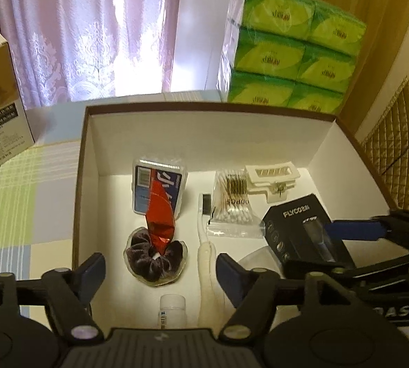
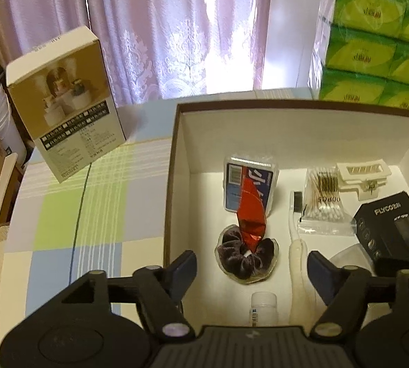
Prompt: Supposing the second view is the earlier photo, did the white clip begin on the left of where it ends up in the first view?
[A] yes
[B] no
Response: B

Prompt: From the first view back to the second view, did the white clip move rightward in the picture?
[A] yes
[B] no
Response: A

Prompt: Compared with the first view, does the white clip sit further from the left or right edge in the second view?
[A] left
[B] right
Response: A

